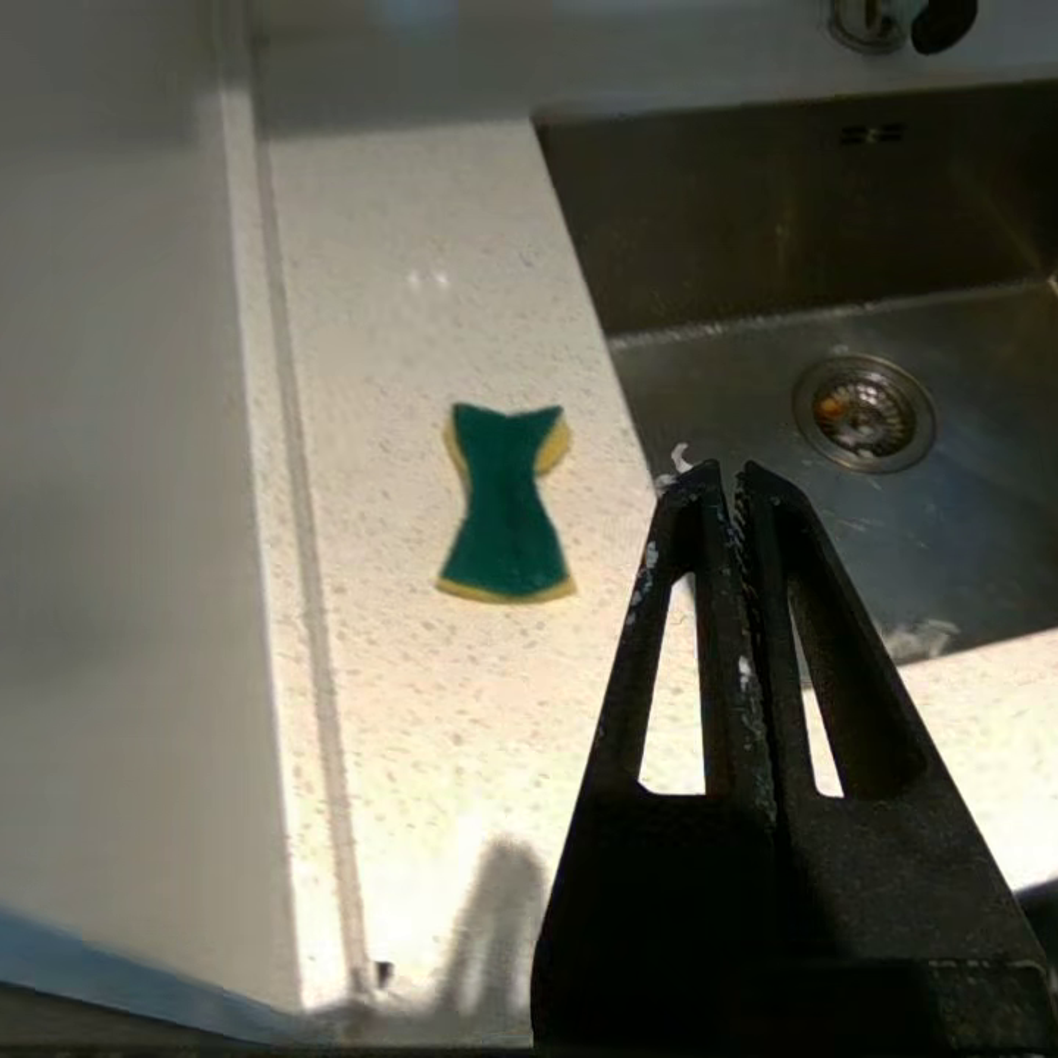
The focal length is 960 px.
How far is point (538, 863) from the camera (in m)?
0.343
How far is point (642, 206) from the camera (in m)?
0.658
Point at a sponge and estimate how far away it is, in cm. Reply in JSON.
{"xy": [506, 567], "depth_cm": 39.5}
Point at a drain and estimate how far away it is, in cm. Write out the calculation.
Pixel: (858, 401)
Endpoints: (795, 414), (932, 414)
Size in pixels = 932 − 795 = 137 px
Physical size ≈ 11.1 cm
Distance = focal length × physical size / size in pixels = 960 × 11.1 / 137 = 77.8 cm
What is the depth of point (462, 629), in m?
0.386
